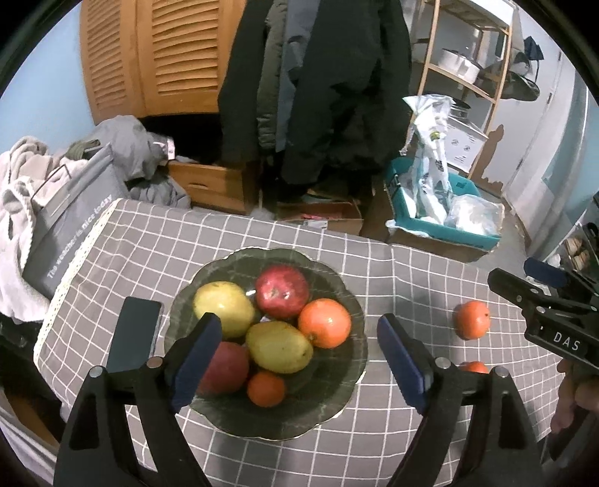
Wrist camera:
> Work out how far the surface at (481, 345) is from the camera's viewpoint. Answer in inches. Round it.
About 11 inches.
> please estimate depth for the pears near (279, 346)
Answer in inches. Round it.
About 9 inches.
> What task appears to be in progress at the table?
The grippers appear to be moving fruit between the table and the bowl.
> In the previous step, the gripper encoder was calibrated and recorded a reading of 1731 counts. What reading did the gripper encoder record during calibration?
The gripper encoder recorded a reading of 1731 counts.
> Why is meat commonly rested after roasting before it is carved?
Resting allows the juices to redistribute, so that less liquid is lost when the meat is carved.
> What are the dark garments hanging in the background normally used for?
They are normally worn over other clothing to keep a person warm.
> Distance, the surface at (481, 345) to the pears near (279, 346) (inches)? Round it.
About 14 inches.
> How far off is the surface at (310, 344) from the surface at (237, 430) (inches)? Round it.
About 5 inches.
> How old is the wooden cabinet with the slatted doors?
The photo does not show its age.
